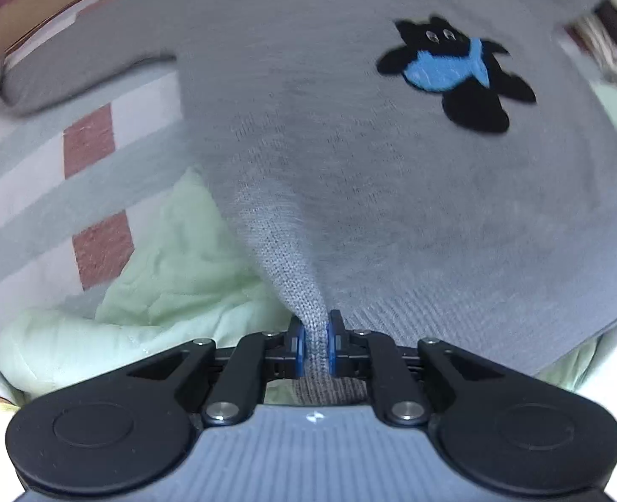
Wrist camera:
Work out how far the grey sweater located at (352, 161) is from the camera's viewpoint. Answer in metres. A rough figure will do.

0.24 m

How much is the distance from the spot at pixel (518, 44) to the spot at pixel (407, 20) (metres)? A rough figure will do.

0.18 m

